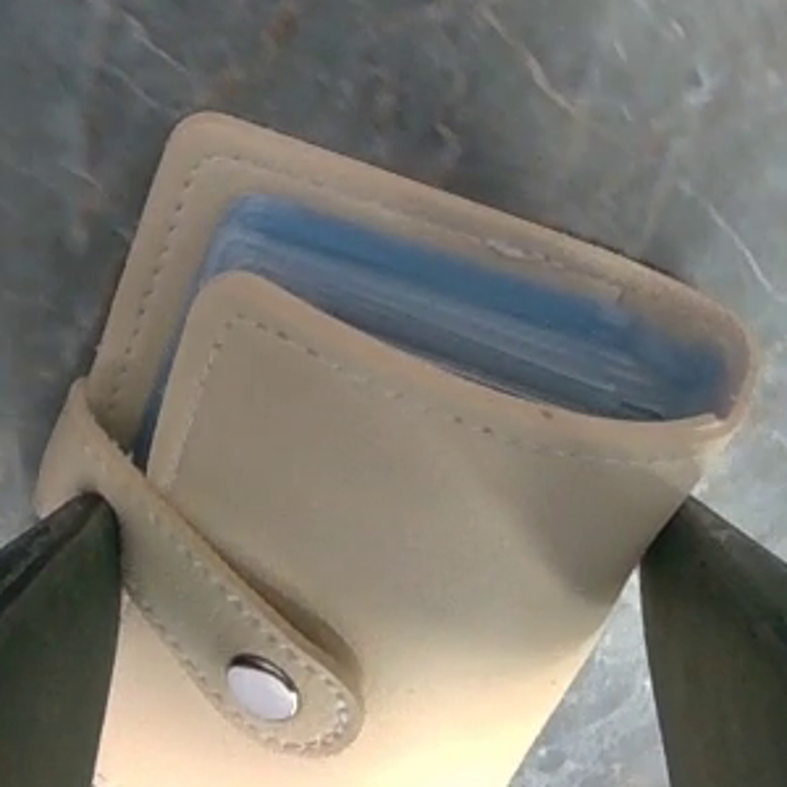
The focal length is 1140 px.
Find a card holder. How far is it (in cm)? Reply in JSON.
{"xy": [394, 520], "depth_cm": 12.5}
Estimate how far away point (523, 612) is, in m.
0.128
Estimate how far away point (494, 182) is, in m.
0.135
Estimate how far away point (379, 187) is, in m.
0.130
